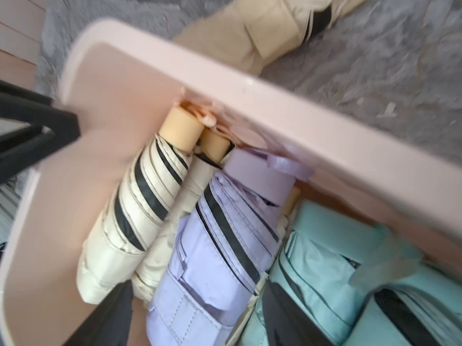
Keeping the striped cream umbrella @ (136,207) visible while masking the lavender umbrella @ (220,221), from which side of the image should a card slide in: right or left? right
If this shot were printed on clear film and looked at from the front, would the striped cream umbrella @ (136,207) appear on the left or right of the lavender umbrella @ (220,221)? left
